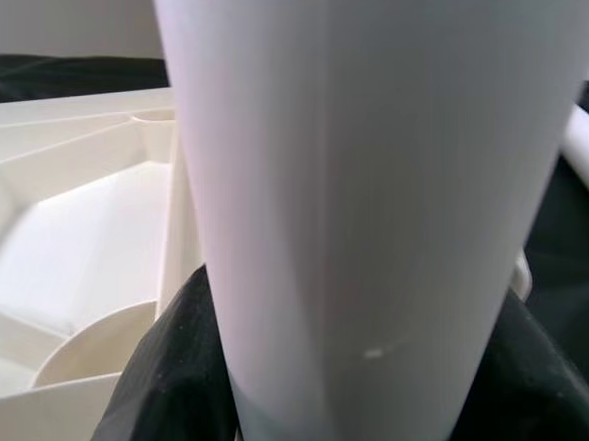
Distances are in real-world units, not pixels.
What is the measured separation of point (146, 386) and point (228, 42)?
0.045 meters

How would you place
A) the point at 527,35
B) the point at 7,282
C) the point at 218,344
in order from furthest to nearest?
the point at 7,282 → the point at 218,344 → the point at 527,35

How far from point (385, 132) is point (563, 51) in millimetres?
20

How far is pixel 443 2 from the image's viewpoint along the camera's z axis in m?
0.039

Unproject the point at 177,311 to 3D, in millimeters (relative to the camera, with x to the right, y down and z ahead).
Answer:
(-19, 15, 66)

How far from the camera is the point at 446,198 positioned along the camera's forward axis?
4.8 cm

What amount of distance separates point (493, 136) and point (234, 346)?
4.3 cm

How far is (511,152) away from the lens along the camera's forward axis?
4.7cm

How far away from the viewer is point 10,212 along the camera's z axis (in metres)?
0.246

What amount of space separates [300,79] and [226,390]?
4.7 cm

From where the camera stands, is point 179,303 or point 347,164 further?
point 179,303

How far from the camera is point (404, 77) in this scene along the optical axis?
0.042 m

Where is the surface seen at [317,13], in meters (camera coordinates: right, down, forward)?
(0.002, -0.020, 0.040)

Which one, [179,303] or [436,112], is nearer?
[436,112]

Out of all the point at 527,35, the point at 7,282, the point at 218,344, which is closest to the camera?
the point at 527,35

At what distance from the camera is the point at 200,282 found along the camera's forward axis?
0.070 m

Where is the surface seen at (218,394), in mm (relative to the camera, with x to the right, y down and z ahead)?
(-11, 26, 60)

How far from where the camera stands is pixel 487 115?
1.74 inches

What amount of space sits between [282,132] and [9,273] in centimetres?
21.4

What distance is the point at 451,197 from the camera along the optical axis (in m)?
0.048

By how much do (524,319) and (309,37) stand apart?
5.2 cm

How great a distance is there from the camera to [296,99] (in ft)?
0.145

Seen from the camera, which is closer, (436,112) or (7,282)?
(436,112)
